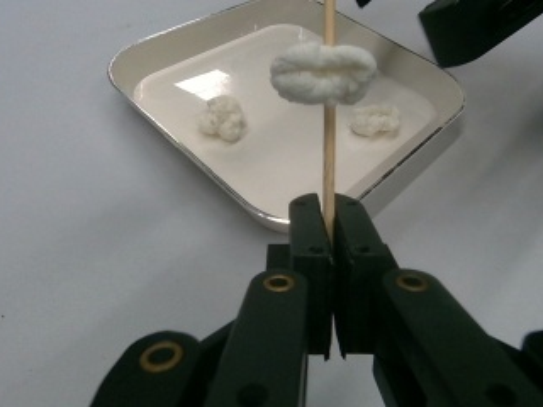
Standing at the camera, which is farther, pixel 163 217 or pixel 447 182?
pixel 447 182

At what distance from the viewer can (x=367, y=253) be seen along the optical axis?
0.243 feet

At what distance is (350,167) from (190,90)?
0.323ft

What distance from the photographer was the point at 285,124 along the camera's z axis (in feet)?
0.640

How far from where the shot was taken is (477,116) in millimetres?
215

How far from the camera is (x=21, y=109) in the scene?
19.2cm

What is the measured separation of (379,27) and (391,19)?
1.9 centimetres

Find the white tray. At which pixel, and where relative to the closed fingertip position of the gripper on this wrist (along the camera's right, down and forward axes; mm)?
[123,72], offset (-91, -76, 82)

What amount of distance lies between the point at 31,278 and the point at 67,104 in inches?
3.97

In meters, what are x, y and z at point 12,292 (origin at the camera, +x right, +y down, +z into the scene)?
(-0.093, 0.032, 0.135)

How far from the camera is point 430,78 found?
21.3 cm

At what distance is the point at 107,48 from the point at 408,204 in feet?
0.656

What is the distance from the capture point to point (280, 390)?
0.153 ft

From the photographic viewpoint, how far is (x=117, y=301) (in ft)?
0.443

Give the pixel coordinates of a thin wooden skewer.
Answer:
(328,160)

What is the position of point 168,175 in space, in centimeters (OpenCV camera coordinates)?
(-4.7, -1.3, 17.2)

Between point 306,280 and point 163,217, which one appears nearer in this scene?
point 306,280

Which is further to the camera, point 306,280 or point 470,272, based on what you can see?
point 470,272

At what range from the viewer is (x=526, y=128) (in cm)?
21.2
